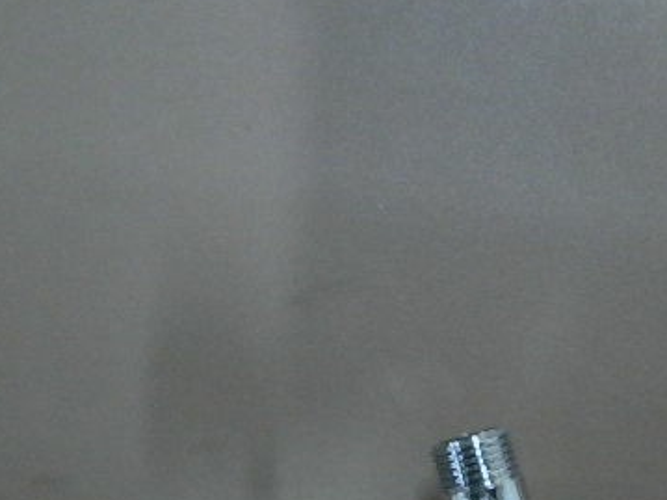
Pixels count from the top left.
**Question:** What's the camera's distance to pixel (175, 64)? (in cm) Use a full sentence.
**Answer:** The distance between the lens and pixel (175, 64) is 25.4 cm.

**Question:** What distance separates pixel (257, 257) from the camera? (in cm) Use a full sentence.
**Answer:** The camera is separated from pixel (257, 257) by 24.4 cm.

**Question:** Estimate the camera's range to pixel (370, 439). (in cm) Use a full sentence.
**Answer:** From where the picture was taken, pixel (370, 439) is about 23.3 cm away.

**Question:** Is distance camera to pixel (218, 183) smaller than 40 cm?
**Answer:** Yes

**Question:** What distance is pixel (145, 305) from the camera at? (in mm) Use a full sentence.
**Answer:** In this image, the depth of pixel (145, 305) is roughly 247 mm.

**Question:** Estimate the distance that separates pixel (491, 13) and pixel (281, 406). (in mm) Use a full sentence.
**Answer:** As the crow flies, pixel (491, 13) to pixel (281, 406) is 124 mm.

